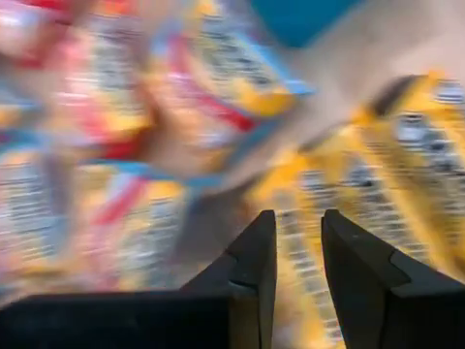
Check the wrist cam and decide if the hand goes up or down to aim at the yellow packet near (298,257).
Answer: Down.
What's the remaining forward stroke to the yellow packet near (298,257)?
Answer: Approx. 0.045 m.
